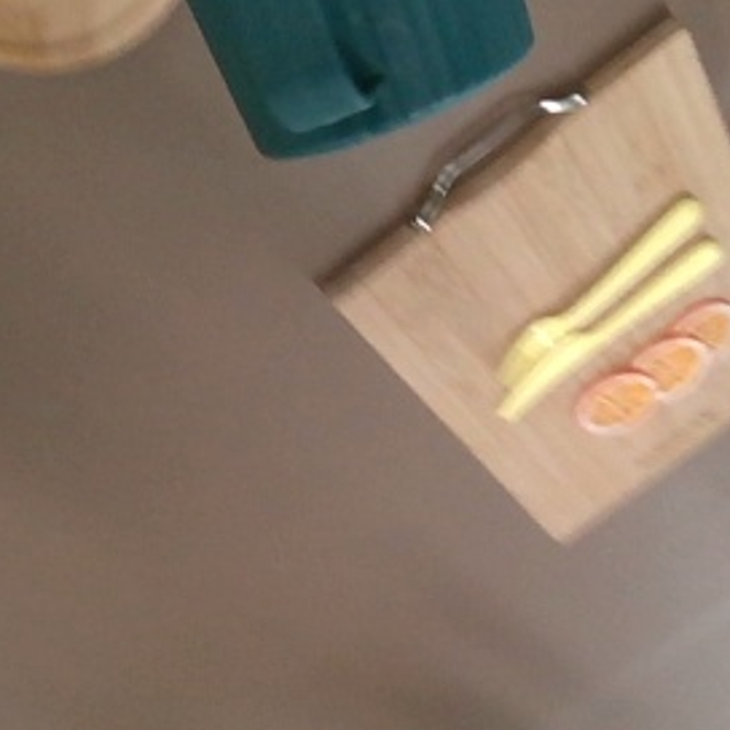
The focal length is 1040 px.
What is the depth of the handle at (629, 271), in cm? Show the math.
True span ≈ 10.5 cm
Edge pixels: (572, 328), (698, 204)
Apparent span = sqrt((698 - 572)^2 + (328 - 204)^2) = 177 px
Distance from the camera = focal length * true span / apparent span = 1040 * 10.5 / 177 = 61.7 cm
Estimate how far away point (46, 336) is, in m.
0.545
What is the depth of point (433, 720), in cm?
95.7
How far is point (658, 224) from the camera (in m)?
0.627
